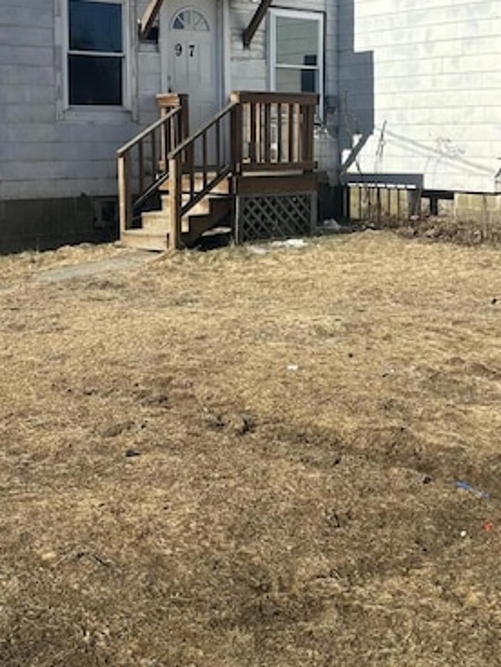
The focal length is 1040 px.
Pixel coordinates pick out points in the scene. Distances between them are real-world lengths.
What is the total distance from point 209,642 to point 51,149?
10186mm

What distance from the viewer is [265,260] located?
11.7m

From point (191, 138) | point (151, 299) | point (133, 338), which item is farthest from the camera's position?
point (191, 138)

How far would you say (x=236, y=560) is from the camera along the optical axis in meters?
4.03

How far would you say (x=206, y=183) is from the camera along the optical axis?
40.7 ft

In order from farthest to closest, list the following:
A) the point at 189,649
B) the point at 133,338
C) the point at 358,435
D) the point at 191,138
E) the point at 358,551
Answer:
1. the point at 191,138
2. the point at 133,338
3. the point at 358,435
4. the point at 358,551
5. the point at 189,649

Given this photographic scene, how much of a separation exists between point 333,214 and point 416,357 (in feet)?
28.6

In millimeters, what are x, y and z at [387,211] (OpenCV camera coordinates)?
(1979, -1764, 14893)

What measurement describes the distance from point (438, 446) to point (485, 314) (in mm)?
3480

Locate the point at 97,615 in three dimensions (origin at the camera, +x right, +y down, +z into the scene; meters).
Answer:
(-0.49, 0.90, 3.64)

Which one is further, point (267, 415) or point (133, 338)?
point (133, 338)

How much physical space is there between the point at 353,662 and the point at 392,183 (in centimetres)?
1205

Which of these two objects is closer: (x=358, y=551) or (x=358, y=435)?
(x=358, y=551)

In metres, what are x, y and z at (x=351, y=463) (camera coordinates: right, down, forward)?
(0.48, 0.60, 5.06)

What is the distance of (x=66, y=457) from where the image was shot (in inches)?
206

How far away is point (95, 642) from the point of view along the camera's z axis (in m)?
3.47

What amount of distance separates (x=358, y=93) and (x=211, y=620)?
1264cm

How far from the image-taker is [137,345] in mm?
7628

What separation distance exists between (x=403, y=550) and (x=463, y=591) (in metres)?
0.39

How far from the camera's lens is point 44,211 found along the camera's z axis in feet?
42.1

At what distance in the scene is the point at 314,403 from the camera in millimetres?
6021

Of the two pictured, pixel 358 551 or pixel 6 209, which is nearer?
pixel 358 551

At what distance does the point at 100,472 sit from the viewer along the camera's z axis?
16.5 feet
